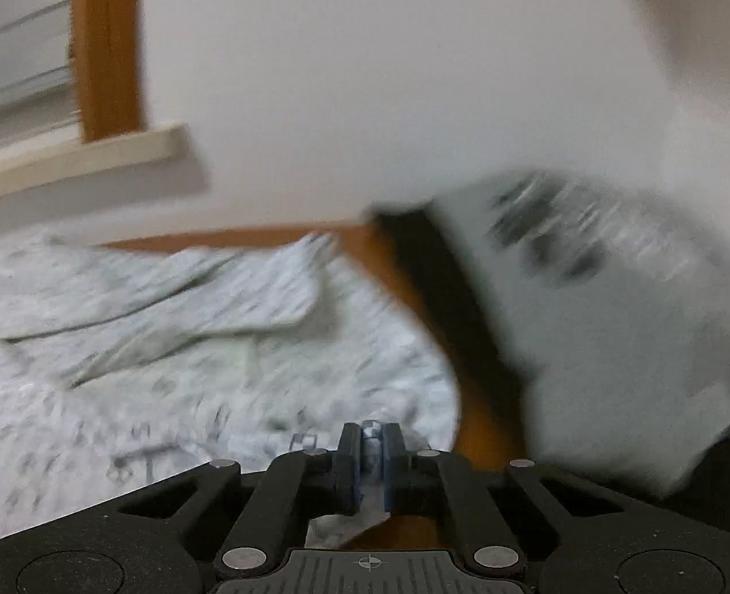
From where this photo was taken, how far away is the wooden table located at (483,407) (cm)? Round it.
About 20 centimeters.
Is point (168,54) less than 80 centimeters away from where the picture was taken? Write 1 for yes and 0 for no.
1
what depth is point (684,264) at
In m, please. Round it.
About 0.28 meters.
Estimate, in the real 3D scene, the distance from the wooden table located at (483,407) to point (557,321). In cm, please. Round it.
About 7 centimeters.
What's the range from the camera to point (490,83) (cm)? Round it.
About 38 centimeters.
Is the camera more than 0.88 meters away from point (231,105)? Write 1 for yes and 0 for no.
0
